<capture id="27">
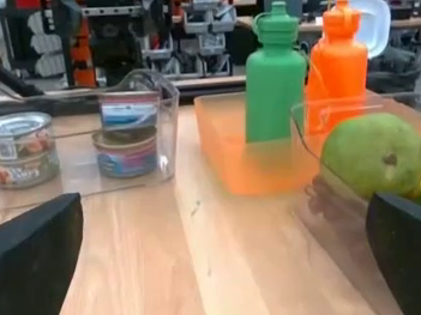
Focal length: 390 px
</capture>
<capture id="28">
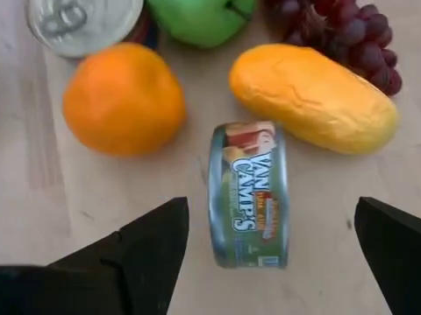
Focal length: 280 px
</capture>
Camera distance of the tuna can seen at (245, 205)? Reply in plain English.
12.9 centimeters.
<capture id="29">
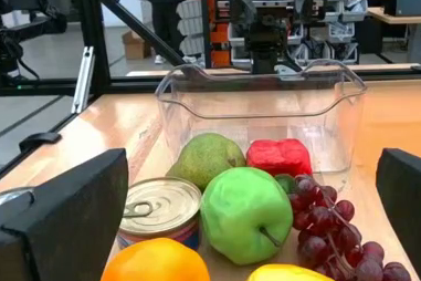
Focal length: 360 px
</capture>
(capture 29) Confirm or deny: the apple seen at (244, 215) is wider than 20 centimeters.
no
